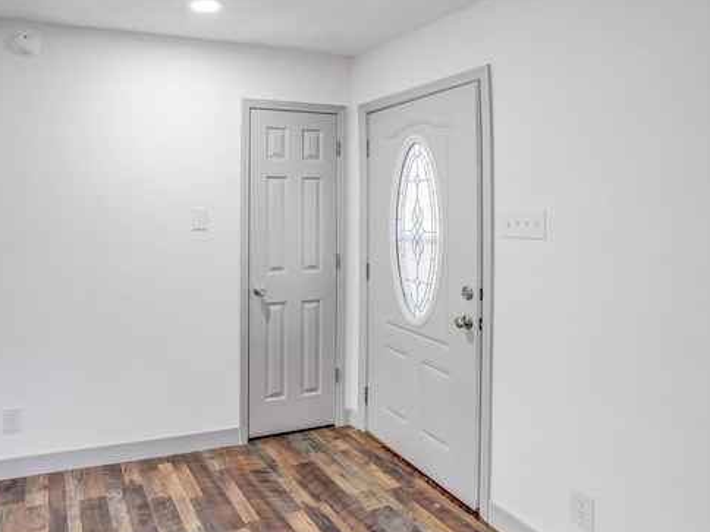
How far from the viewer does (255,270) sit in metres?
3.61

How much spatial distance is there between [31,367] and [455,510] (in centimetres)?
221

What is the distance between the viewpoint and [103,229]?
322 cm

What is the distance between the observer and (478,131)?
276 centimetres

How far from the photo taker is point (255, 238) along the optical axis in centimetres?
360

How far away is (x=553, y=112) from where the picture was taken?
2.37m

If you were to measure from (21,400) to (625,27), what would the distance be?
3163 millimetres

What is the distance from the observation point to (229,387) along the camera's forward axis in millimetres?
3586

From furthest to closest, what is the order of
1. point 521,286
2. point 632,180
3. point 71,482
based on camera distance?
point 71,482, point 521,286, point 632,180

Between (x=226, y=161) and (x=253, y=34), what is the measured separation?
0.71 meters

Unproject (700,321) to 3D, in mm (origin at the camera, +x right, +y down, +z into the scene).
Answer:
(1022, 164, 1875)

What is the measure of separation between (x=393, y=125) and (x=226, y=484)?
81.8 inches

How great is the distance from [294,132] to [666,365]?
7.94 feet

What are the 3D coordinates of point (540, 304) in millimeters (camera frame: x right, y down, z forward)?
(725, 148, 2454)

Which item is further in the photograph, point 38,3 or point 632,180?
point 38,3

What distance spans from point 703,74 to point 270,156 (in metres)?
2.34

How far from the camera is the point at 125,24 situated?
305 centimetres

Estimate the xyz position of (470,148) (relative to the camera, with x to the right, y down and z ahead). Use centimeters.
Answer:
(52, -54, 282)

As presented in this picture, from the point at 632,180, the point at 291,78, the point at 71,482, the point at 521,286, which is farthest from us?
the point at 291,78

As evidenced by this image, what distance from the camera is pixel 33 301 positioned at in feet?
10.1

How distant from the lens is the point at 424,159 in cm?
317

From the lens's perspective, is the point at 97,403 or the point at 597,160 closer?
the point at 597,160

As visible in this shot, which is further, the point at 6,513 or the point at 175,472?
the point at 175,472
